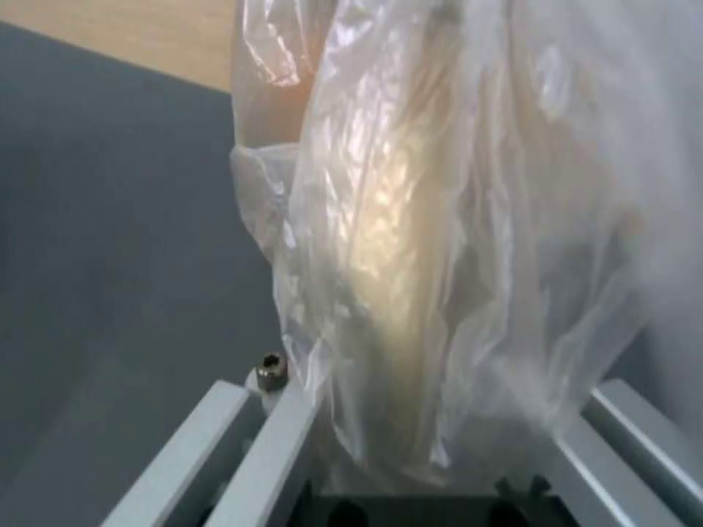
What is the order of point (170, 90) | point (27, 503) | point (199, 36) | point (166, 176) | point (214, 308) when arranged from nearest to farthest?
point (27, 503) < point (214, 308) < point (166, 176) < point (170, 90) < point (199, 36)

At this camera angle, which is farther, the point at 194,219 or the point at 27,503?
the point at 194,219

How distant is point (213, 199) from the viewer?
0.505 feet

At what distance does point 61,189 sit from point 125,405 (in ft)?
0.307

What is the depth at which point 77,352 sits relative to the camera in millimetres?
116

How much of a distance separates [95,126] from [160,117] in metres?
0.031

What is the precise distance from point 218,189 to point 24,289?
0.240ft

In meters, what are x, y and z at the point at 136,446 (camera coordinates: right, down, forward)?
(-0.062, 0.038, 0.102)

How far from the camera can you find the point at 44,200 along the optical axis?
151 mm

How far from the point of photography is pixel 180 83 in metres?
0.203

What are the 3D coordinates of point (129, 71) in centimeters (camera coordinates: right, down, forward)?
(-13.2, -8.7, 20.8)

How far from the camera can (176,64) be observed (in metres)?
0.231

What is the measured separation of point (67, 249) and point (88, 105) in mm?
84

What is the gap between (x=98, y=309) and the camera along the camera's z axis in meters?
0.124

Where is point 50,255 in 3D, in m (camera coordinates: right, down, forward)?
(-0.116, -0.004, 0.136)

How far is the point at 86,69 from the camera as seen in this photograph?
0.206 meters

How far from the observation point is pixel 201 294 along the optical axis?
129 millimetres

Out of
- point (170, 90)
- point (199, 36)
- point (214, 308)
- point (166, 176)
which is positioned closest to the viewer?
point (214, 308)

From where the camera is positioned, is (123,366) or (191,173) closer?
(123,366)

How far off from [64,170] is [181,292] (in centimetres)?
8.6

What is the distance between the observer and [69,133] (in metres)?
0.175

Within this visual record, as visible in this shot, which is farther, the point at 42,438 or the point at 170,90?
the point at 170,90

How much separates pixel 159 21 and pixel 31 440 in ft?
0.778
